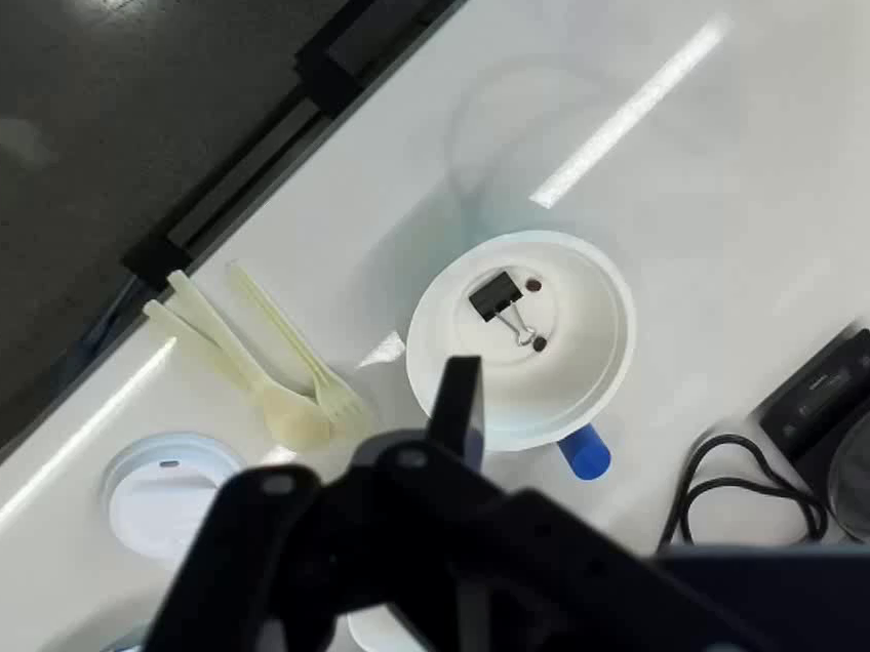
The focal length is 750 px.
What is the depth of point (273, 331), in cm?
49.1
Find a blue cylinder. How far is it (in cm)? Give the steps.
Pixel: (584, 452)
Opposite edges: (572, 433), (601, 476)
Apparent size = sqrt((601 - 572)^2 + (476 - 433)^2) = 52 px
Real size ≈ 3.6 cm
Distance = focal length * real size / apparent size = 750 * 3.6 / 52 = 51.9 cm
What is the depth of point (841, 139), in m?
0.569
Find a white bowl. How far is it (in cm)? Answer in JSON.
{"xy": [584, 366], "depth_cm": 53.7}
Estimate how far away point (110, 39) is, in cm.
115.5
